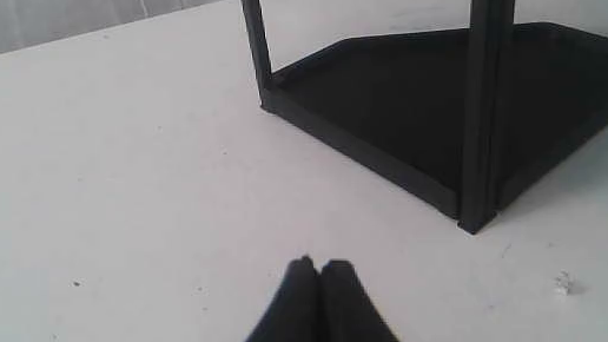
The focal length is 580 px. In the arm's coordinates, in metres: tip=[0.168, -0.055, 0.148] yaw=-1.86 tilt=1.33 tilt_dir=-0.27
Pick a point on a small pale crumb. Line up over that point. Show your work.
Small pale crumb: at (563, 285)
Going straight down, the gripper lands: below the picture
Gap right in the picture ≈ 0.116 m
Gap up in the picture ≈ 0.125 m
Picture right, in the arm's axes = (cos(yaw), sin(yaw)) = (cos(-1.86), sin(-1.86)) = (-0.285, -0.958)
Picture up, in the arm's axes = (-sin(yaw), cos(yaw)) = (0.958, -0.285)
Move = gap right × picture right + gap up × picture up = 0.116 × (-0.285, -0.958) + 0.125 × (0.958, -0.285) = (0.087, -0.147) m
New position = tip + move = (0.168, -0.055) + (0.087, -0.147) = (0.255, -0.202) m
Distance to move = √(0.087² + (-0.147)²) = 0.171 m
Lined up before the move (within 0.02 m)? 0.171 ≥ 0.02, so no
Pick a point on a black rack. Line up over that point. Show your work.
Black rack: at (478, 125)
Going straight down, the gripper lands: below the picture
Gap right in the picture ≈ 0.079 m
Gap up in the picture ≈ 0.170 m
Picture right, in the arm's axes = (cos(yaw), sin(yaw)) = (cos(-1.86), sin(-1.86)) = (-0.285, -0.958)
Picture up, in the arm's axes = (-sin(yaw), cos(yaw)) = (0.958, -0.285)
Move = gap right × picture right + gap up × picture up = 0.079 × (-0.285, -0.958) + 0.170 × (0.958, -0.285) = (0.140, -0.124) m
New position = tip + move = (0.168, -0.055) + (0.140, -0.124) = (0.308, -0.179) m
Distance to move = √(0.140² + (-0.124)²) = 0.187 m
Lined up before the move (within 0.02 m)? 0.187 ≥ 0.02, so no
